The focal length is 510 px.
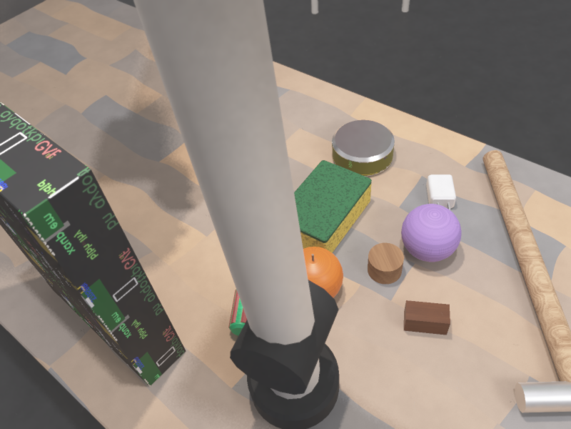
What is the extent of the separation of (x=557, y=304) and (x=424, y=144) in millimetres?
293

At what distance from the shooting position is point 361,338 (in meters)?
0.551

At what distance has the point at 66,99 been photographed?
0.878 m

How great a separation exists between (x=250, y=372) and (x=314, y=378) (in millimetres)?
72

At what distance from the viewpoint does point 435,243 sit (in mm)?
560

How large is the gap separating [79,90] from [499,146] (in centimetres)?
124.6

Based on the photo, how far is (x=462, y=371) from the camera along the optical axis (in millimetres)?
519

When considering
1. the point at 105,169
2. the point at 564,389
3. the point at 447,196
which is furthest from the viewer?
the point at 105,169

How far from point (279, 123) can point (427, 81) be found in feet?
5.620

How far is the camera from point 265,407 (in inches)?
18.81

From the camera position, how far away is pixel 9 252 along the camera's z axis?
2.195 ft

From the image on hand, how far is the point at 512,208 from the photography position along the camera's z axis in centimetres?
61.5

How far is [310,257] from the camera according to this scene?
1.812ft

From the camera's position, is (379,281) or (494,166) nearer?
(379,281)

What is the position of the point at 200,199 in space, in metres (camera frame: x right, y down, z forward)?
(-0.116, -0.020, 0.701)

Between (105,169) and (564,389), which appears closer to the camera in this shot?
(564,389)

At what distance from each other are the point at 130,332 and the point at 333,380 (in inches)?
7.66

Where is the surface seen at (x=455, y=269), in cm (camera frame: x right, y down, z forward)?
(19.7, 6.4, 59.6)

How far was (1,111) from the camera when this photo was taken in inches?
15.56

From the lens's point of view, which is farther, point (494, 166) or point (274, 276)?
point (494, 166)

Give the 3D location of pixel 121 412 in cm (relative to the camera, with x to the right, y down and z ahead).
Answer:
(-16.6, 20.0, 52.1)

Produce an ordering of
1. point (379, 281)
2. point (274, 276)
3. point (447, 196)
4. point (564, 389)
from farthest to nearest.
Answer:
1. point (447, 196)
2. point (379, 281)
3. point (564, 389)
4. point (274, 276)

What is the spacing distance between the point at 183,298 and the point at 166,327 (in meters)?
0.096
